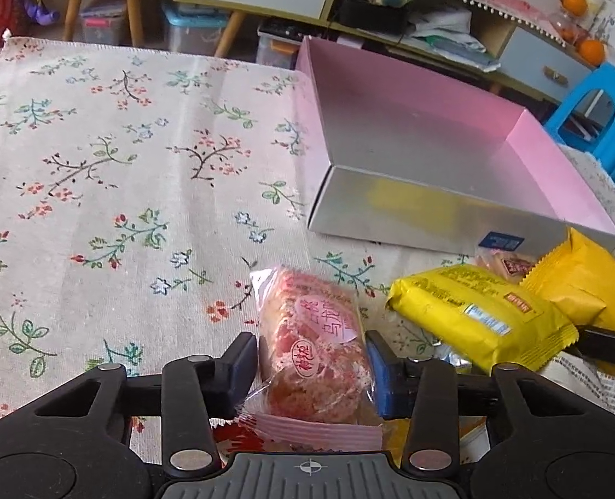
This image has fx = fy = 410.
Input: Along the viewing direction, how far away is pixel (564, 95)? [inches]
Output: Approximately 44.4 inches
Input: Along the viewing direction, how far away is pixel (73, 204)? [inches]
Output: Approximately 7.7 inches
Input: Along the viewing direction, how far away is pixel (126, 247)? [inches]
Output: Approximately 7.4 inches
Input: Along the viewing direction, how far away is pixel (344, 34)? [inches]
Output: Approximately 39.2 inches
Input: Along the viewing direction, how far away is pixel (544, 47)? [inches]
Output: Approximately 39.1 inches
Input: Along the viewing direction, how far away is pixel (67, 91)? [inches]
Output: Approximately 10.2 inches
